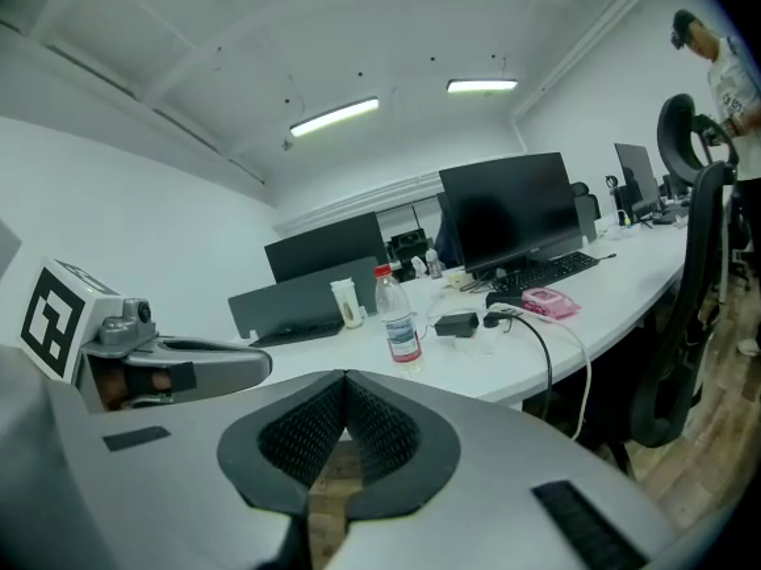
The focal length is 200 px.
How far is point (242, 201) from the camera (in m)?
2.76
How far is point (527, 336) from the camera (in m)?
0.33
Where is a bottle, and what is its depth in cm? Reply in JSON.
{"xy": [396, 317], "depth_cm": 35.5}
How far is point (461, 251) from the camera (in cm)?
62.8
